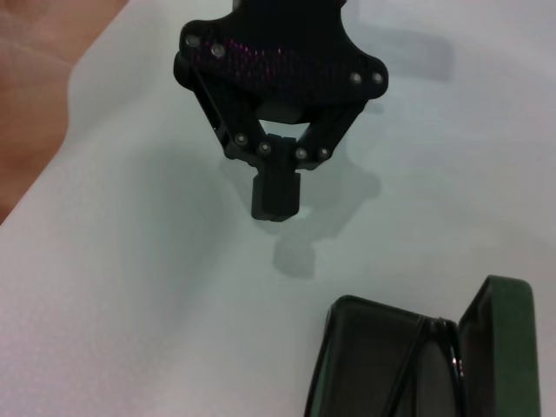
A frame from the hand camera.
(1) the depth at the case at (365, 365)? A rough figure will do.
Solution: Roughly 0.26m from the viewpoint.
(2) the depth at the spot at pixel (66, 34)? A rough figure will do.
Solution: Roughly 0.33m from the viewpoint.
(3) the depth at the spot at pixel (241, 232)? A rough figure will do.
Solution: Roughly 0.29m from the viewpoint.
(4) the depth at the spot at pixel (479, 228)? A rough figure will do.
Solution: Roughly 0.34m from the viewpoint.
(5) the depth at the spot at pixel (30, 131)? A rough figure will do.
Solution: Roughly 0.29m from the viewpoint.
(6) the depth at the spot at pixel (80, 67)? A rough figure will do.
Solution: Roughly 0.32m from the viewpoint.
